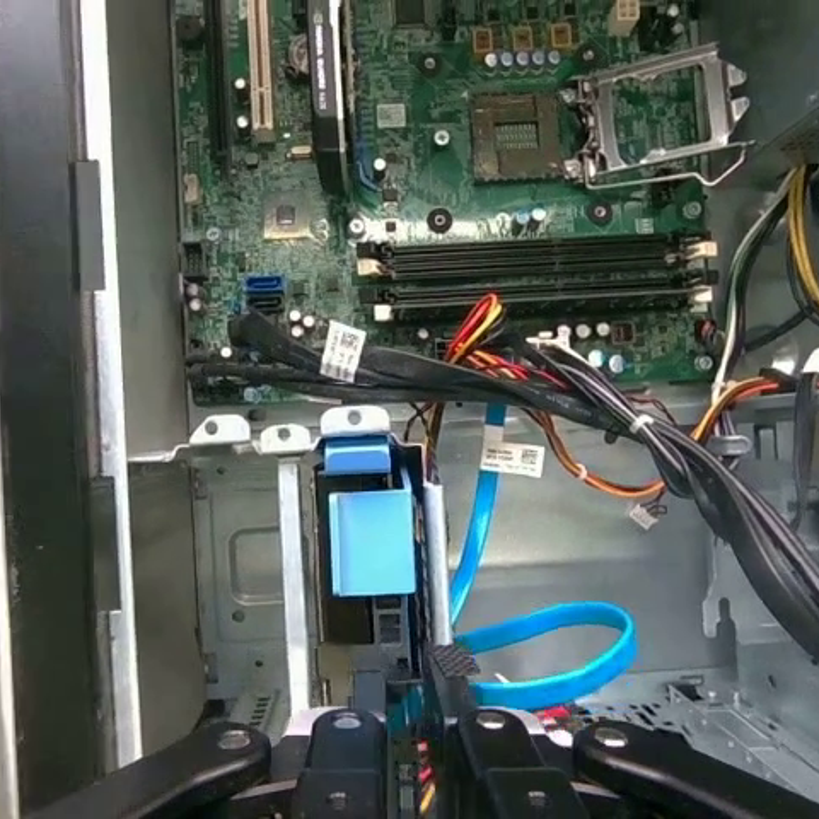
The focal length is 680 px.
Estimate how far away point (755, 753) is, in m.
0.256
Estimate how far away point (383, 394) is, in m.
0.249
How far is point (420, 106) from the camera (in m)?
0.316
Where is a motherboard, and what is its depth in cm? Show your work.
Pixel: (384, 152)
Endpoints: (181, 191), (703, 191)
Span in the image = 703 - 181 = 522 px
Real span ≈ 24.2 cm
Depth = focal length * real span / span in the image = 680 * 24.2 / 522 = 31.5 cm
